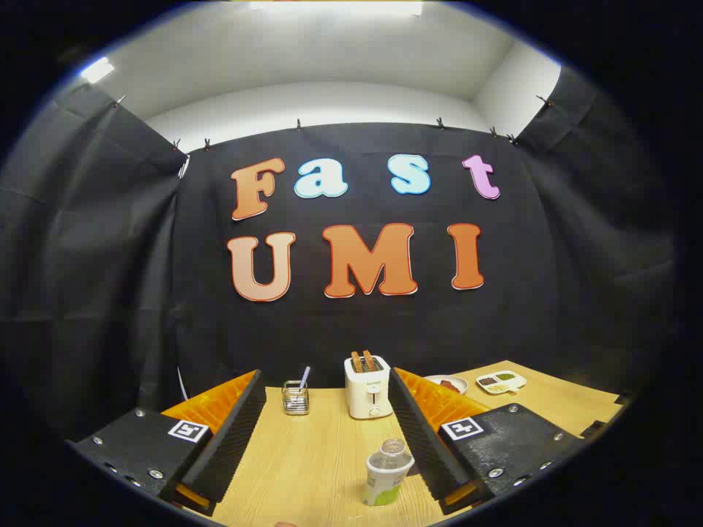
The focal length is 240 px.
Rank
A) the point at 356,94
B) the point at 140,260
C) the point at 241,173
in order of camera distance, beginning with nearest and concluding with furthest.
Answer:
1. the point at 140,260
2. the point at 241,173
3. the point at 356,94

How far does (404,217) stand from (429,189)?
8.25 inches

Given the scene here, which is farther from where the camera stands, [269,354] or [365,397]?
[269,354]

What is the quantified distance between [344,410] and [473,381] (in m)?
0.457

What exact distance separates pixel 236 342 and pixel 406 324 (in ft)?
2.115

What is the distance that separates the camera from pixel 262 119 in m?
1.176

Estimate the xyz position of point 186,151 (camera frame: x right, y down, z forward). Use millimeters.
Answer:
(-1019, -842, 1098)

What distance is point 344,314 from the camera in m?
0.830

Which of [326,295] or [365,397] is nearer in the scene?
[365,397]

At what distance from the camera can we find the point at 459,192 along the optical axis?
0.984 meters

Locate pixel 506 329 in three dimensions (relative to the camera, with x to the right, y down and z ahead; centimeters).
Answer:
(67.7, 31.3, 84.1)

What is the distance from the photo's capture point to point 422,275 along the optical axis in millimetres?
875

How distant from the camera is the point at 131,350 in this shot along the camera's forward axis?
21.04 inches

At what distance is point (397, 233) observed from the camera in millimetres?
903

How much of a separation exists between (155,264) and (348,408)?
959 mm

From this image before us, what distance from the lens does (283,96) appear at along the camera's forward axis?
4.097 ft

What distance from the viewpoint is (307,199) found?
0.943 m

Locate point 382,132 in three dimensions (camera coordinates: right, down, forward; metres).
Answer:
(0.179, -0.783, 1.068)

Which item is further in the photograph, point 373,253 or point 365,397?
point 373,253

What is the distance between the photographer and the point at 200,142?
112.1cm

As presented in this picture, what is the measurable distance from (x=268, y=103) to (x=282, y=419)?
1.933m

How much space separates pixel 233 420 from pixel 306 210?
92.4 cm

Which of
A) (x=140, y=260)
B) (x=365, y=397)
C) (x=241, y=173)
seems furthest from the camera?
(x=241, y=173)
